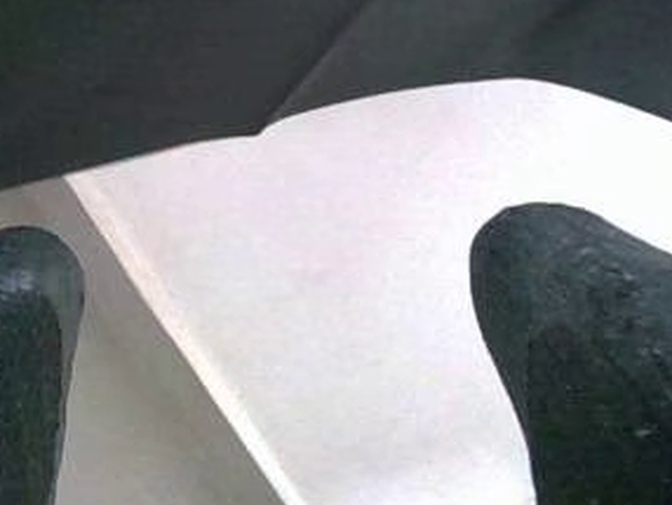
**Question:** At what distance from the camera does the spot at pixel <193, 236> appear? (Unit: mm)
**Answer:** Around 881 millimeters.

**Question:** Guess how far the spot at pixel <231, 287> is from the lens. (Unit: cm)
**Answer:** Around 87.4 centimeters.

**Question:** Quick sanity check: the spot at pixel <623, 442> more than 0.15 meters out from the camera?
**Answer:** No.

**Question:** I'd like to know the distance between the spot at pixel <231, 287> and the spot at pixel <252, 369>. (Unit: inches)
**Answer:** Around 3.3 inches.

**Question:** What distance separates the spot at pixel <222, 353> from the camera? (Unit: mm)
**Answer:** Around 924 millimeters.

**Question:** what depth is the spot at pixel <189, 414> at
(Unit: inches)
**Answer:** Around 35.9 inches.

